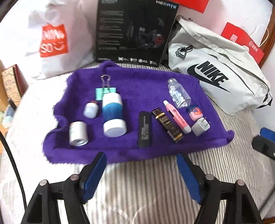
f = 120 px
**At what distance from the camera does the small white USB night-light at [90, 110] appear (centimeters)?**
About 20.5cm.

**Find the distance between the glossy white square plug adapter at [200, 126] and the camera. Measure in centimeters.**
Depth: 21.0cm.

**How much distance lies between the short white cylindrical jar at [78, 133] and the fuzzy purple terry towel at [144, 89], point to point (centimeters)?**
Best guess: 18.5cm.

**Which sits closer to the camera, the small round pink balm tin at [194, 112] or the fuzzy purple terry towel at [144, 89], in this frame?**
The small round pink balm tin is in front.

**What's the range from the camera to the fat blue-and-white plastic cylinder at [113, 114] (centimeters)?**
I'd estimate 18.9cm.

